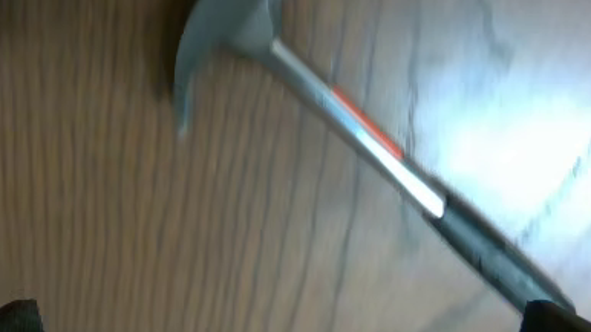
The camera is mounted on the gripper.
Q1. How far away from the viewer does the point at 16,20 sit? Round it.
A1. 0.14 m.

Q2. How much distance lies between the point at 377,110 and the point at 492,101, point to point? Round it.
A2. 0.04 m.

Q3. the depth at the hammer near 359,133? Round it.
A3. 0.16 m.

